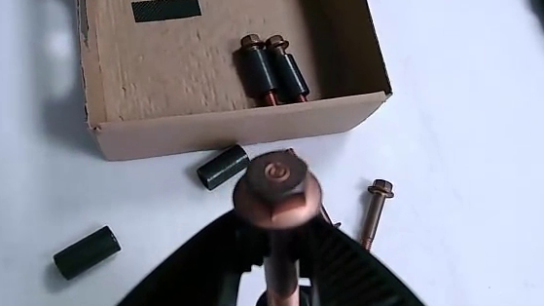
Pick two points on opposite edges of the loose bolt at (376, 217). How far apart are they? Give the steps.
Actual size ≈ 4.4 cm
Endpoints: (374, 239), (382, 180)
Size in the image = √((382 − 374)² + (239 − 180)²) = 60 px
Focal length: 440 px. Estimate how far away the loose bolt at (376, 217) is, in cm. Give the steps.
Depth = focal length × actual size ÷ size in the image = 440 × 4.4 ÷ 60 = 32.3 cm
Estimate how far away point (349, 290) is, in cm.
9.5
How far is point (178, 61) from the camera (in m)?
0.330
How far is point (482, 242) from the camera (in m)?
0.352
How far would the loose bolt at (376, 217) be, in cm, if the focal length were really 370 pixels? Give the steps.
Depth = focal length × actual size ÷ size in the image = 370 × 4.4 ÷ 60 = 27.1 cm
